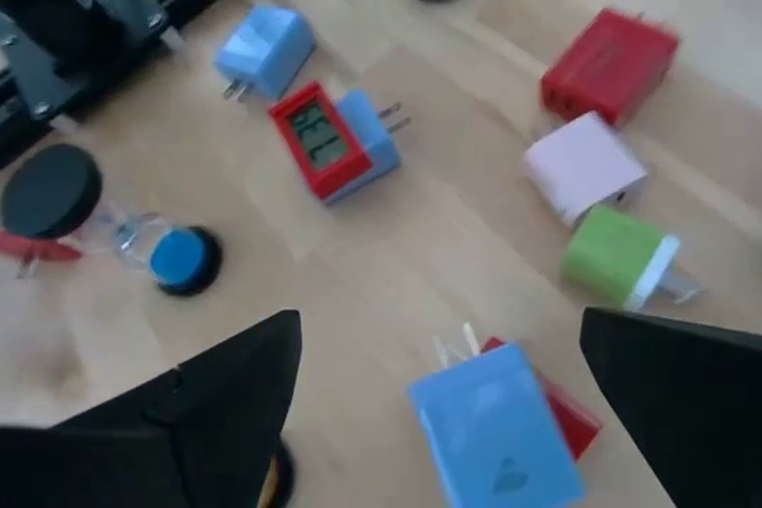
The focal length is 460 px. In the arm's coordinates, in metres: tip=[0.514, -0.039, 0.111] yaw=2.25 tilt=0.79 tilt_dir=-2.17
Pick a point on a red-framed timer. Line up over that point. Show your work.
Red-framed timer: pixel (332, 160)
Going straight down, the gripper lands at: (484, 369)
Gap right in the picture ≈ -0.073 m
Gap up in the picture ≈ 0.110 m
Picture right, in the arm's axes = (cos(yaw), sin(yaw)) = (cos(2.25), sin(2.25)) = (-0.628, 0.778)
Picture up, in the arm's axes = (-sin(yaw), cos(yaw)) = (-0.778, -0.628)
Move = gap right × picture right + gap up × picture up = -0.073 × (-0.628, 0.778) + 0.110 × (-0.778, -0.628) = (-0.040, -0.126) m
Goal = tip + move = (0.514, -0.039) + (-0.040, -0.126) = (0.474, -0.165) m
Length of the move = √((-0.040)² + (-0.126)²) = 0.132 m
Lined up before moving (within 0.02 m)? 0.132 ≥ 0.02, so no
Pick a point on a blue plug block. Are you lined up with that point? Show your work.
Blue plug block: pixel (357, 112)
Going straight down, the gripper lands at: (484, 369)
Gap right in the picture ≈ -0.065 m
Gap up in the picture ≈ 0.147 m
Picture right, in the arm's axes = (cos(yaw), sin(yaw)) = (cos(2.25), sin(2.25)) = (-0.628, 0.778)
Picture up, in the arm's axes = (-sin(yaw), cos(yaw)) = (-0.778, -0.628)
Move = gap right × picture right + gap up × picture up = -0.065 × (-0.628, 0.778) + 0.147 × (-0.778, -0.628) = (-0.074, -0.143) m
Goal = tip + move = (0.514, -0.039) + (-0.074, -0.143) = (0.440, -0.182) m
Length of the move = √((-0.074)² + (-0.143)²) = 0.161 m
Lined up (within 0.02 m)? 0.161 ≥ 0.02, so no
